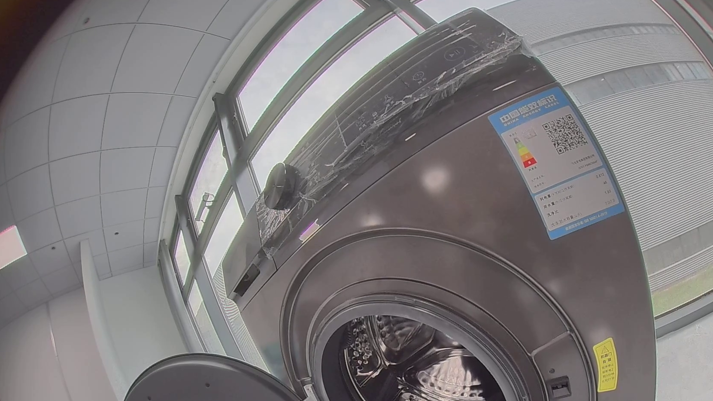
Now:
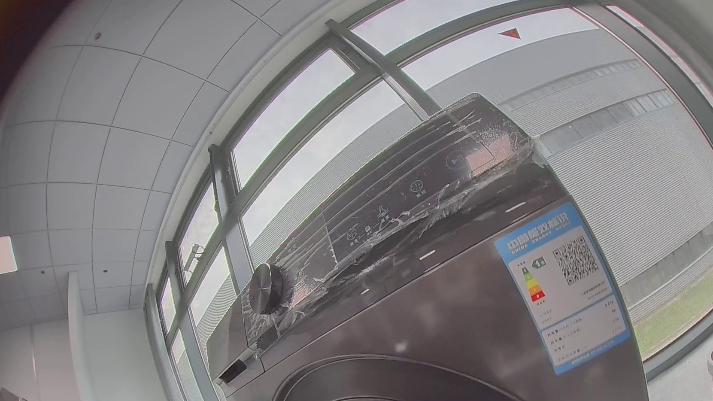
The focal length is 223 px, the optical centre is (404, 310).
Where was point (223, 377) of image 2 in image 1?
[237, 289]
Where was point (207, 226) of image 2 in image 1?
[217, 173]
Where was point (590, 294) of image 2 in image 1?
[581, 164]
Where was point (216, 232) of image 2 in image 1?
[226, 178]
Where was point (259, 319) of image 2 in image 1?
[273, 217]
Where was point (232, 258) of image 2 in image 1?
[243, 201]
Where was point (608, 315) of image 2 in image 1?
[599, 186]
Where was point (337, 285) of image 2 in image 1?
[346, 167]
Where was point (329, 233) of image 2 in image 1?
[339, 125]
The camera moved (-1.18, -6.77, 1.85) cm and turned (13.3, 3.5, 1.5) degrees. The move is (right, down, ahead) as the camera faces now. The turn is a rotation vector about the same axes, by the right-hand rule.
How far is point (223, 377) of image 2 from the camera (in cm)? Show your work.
In image 1: (237, 289)
Lens distortion: too large to triangulate
Depth ≈ 32.0 cm
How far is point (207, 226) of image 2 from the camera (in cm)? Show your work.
In image 1: (217, 173)
Lens distortion: too large to triangulate
Depth ≈ 152.4 cm
